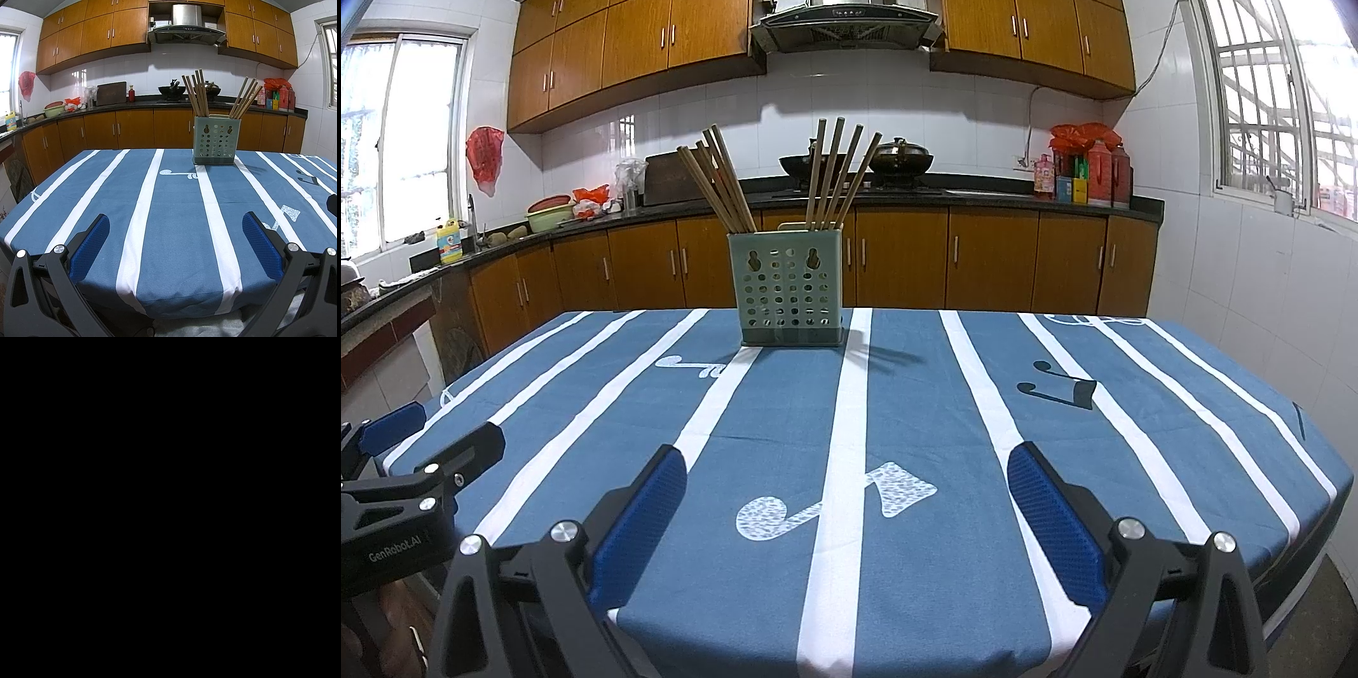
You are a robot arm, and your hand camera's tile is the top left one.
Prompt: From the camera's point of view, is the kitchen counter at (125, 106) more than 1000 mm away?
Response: yes

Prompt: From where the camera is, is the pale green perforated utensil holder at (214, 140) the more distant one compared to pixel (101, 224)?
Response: yes

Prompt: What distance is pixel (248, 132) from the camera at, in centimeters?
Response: 156.5 cm

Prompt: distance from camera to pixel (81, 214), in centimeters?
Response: 27.0 cm

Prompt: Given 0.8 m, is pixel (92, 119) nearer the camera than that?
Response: no

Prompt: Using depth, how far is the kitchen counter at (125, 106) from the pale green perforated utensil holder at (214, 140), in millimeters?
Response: 1270 mm

